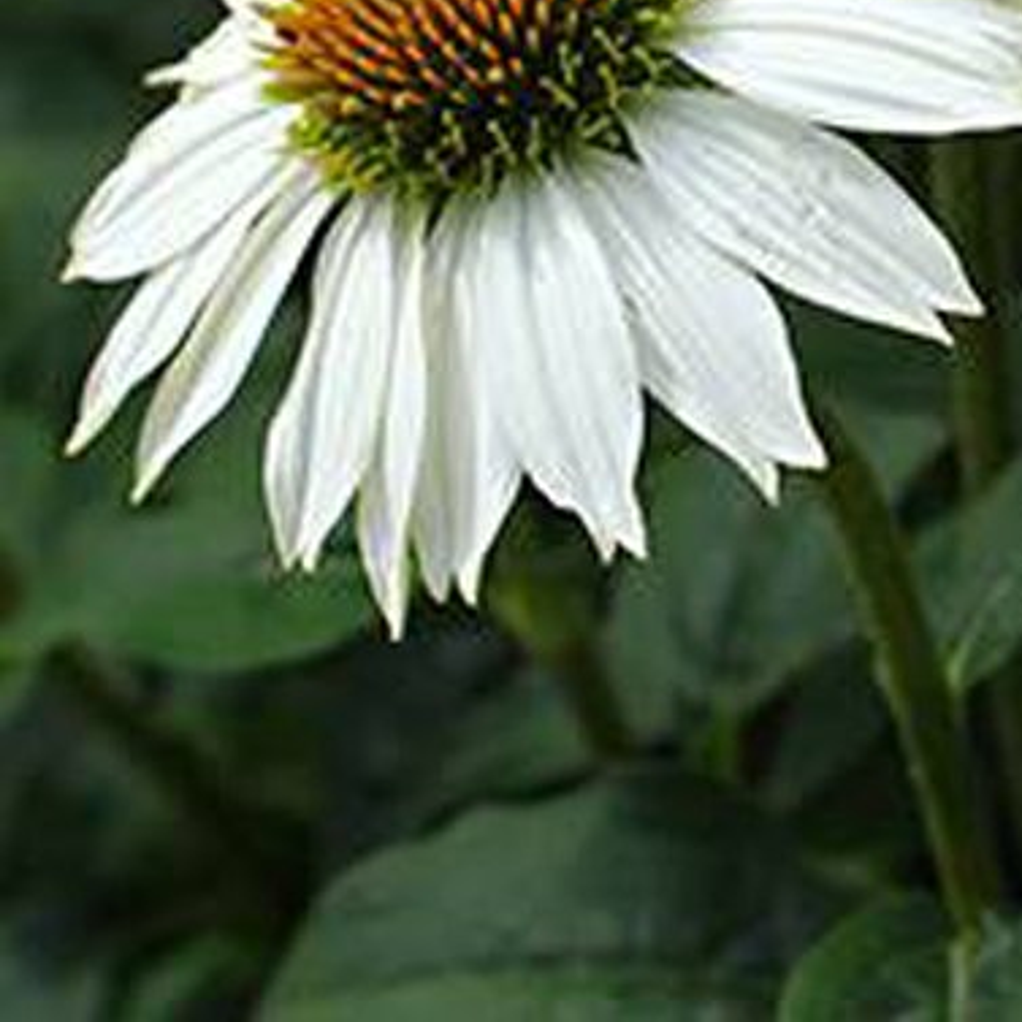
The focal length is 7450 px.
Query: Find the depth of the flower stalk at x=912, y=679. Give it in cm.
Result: ~56.2 cm
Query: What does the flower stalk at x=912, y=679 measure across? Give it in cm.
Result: ~0.5 cm
